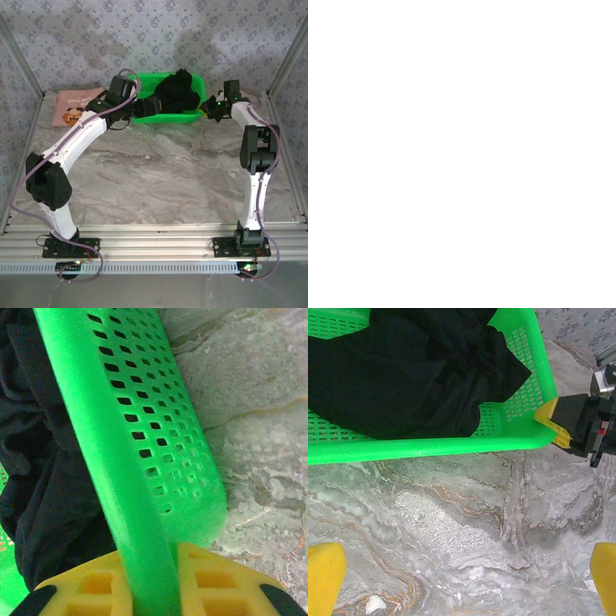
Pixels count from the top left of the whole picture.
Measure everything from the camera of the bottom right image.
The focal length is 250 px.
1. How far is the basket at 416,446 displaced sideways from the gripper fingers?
Around 5 centimetres to the left.
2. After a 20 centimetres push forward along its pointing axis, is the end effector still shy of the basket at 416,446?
No.
